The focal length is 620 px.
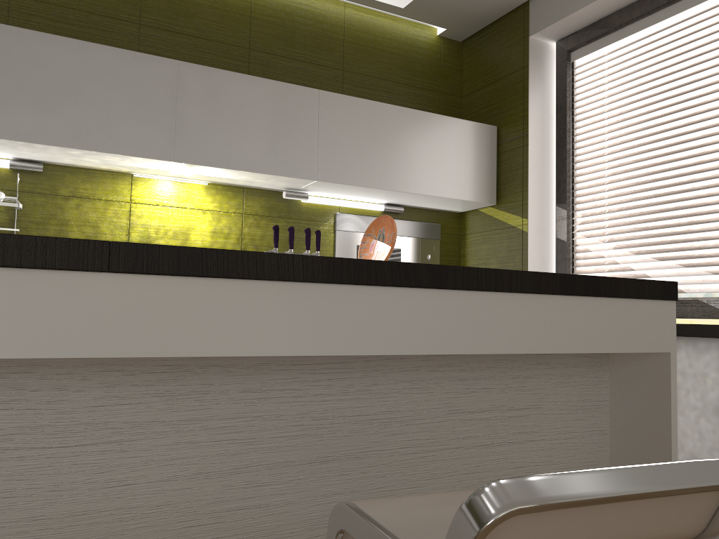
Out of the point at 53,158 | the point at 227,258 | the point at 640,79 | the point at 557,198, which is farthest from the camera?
the point at 640,79

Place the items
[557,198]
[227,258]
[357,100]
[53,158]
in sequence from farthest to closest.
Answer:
[557,198], [357,100], [53,158], [227,258]

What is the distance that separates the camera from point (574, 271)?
3.13 metres

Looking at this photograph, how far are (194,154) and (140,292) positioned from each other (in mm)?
1657

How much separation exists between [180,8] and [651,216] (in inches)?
387

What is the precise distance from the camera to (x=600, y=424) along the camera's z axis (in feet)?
6.07

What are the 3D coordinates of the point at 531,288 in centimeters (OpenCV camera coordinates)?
(41, 4, 147)

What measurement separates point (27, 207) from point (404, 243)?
72.7 inches

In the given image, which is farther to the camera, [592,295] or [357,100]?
[357,100]

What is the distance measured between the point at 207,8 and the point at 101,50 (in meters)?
0.74

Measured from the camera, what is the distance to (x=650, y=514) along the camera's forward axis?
2.43 ft

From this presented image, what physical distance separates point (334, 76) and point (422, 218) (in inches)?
36.0

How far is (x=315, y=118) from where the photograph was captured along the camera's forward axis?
2882 millimetres

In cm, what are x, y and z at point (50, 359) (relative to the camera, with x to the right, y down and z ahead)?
(-59, 17, 118)

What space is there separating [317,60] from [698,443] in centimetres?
248

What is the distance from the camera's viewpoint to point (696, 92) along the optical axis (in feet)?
35.5

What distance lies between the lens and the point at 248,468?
1349 millimetres

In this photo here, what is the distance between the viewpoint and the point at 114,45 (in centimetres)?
280

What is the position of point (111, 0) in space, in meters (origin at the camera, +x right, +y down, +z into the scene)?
(-1.12, -1.21, 2.81)

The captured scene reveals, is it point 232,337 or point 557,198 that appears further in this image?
point 557,198

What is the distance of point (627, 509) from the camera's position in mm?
720

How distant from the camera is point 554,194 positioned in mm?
3254

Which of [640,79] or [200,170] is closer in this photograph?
[200,170]
